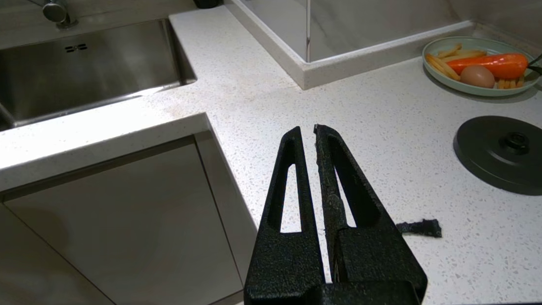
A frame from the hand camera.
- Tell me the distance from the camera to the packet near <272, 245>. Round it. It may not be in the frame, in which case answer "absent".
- absent
